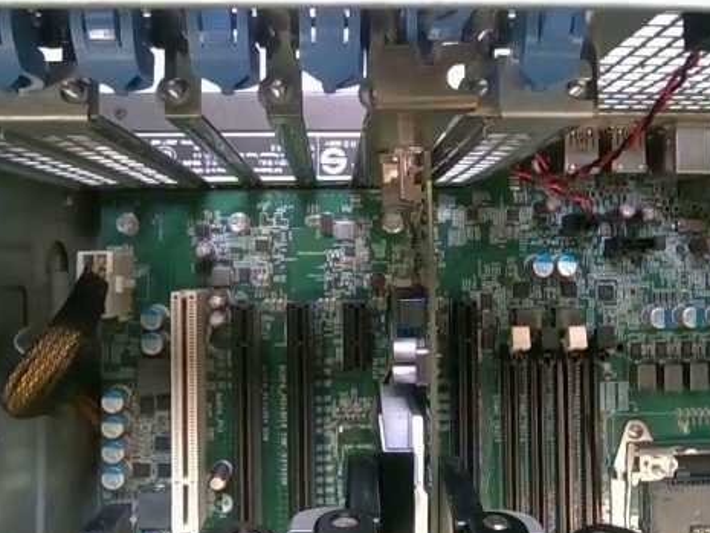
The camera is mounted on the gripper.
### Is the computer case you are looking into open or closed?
The case is open, with the circuit board inside exposed.

### Compute the depth of the spot at <43, 280> in camera coordinates. In centimetres, please.
Maybe 20.0 centimeters.

### Could you check if the spot at <191, 200> is closer to the camera than 40 centimeters? Write 1 for yes and 0 for no.
1

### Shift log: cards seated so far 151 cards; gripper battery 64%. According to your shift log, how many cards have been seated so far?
151 cards

### What depth does the camera see the spot at <75, 37> at (centimetres)?
10.4 centimeters, roughly.

### Could you estimate how far the CPU socket at <704, 513> is from the camera (centimetres)?
Roughly 23.3 centimeters.

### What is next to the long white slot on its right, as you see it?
A long black slot is next to the white slot on its right.

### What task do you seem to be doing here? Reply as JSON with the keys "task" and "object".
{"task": "inserting or removing an expansion card", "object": "expansion card"}

